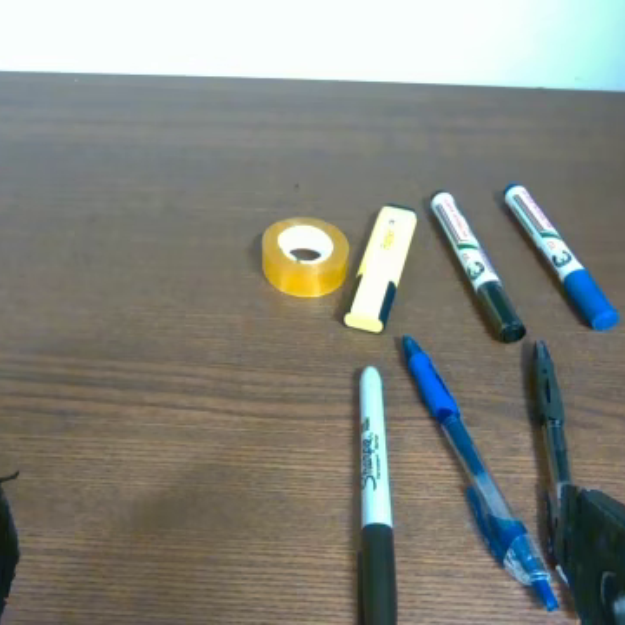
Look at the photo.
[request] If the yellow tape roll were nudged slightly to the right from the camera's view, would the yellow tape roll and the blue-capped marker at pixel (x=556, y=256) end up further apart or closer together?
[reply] closer together
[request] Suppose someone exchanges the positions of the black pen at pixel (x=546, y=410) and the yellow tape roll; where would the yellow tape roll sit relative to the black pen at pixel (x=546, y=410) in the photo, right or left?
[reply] right
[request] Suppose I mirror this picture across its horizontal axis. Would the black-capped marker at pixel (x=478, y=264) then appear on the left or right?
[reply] right
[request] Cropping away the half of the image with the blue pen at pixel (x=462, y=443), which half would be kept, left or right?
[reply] left
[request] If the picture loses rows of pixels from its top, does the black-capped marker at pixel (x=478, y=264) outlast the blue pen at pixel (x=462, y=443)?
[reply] no
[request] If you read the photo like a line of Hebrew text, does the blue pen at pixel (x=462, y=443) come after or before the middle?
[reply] before
